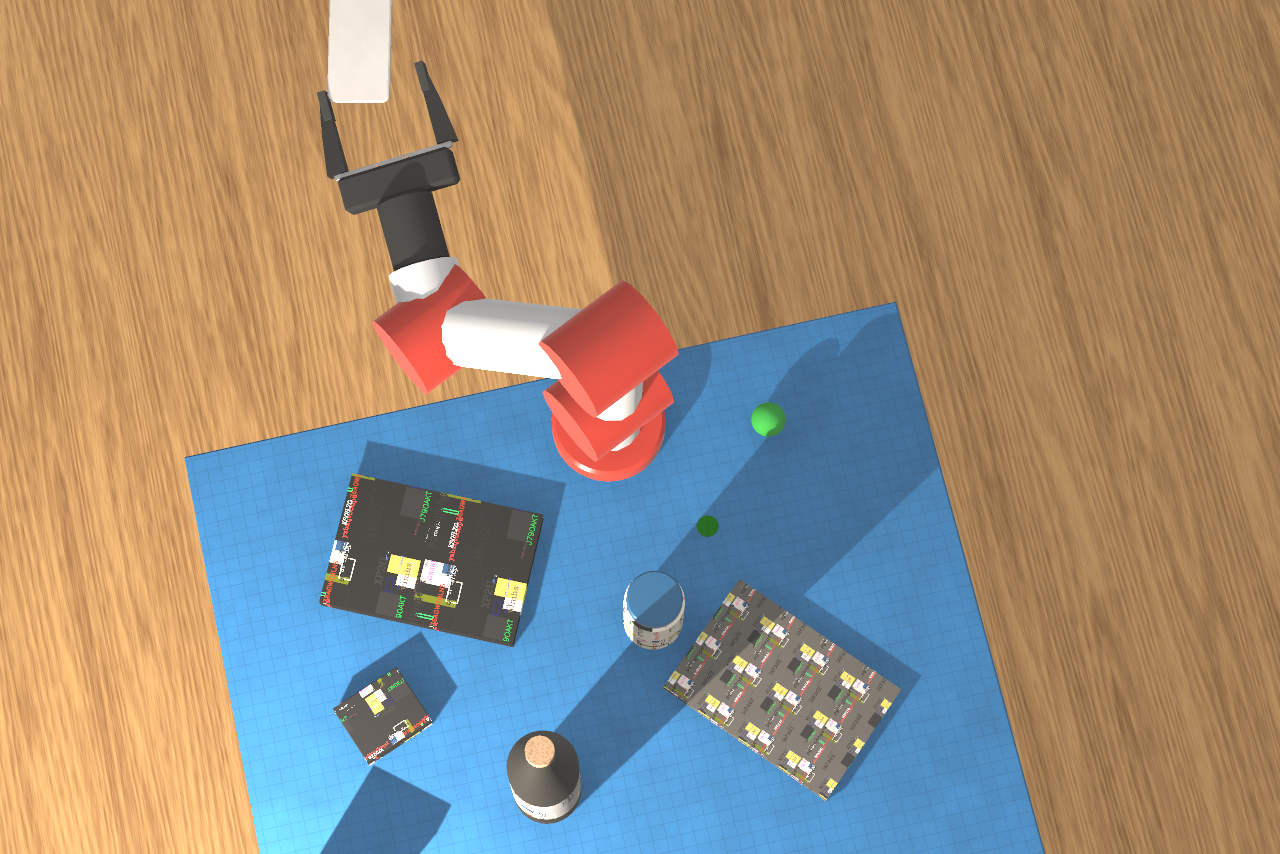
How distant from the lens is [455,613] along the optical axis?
2930 mm

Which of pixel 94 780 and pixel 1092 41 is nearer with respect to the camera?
pixel 94 780

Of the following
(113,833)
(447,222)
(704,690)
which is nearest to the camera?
(704,690)

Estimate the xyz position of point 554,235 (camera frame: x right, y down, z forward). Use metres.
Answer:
(-0.132, -0.296, 4.012)

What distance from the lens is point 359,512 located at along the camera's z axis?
2.961 m

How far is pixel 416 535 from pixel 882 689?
1.824 feet

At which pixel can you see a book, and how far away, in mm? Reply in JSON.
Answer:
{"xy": [432, 560], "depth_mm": 2946}

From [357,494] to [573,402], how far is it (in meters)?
0.302

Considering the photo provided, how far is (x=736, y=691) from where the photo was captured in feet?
9.574

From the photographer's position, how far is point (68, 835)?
3.761 meters

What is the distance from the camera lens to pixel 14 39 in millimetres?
4092

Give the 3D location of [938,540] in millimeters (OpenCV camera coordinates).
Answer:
(343, 130, 2978)

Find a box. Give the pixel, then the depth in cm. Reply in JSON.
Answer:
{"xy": [383, 716], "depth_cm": 289.1}

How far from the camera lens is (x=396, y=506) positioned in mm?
2963

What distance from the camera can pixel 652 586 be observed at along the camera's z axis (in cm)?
282.8

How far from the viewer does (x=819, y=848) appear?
2.883m

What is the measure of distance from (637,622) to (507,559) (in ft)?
0.656

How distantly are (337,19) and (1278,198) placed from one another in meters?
1.779

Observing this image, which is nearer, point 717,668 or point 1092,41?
point 717,668
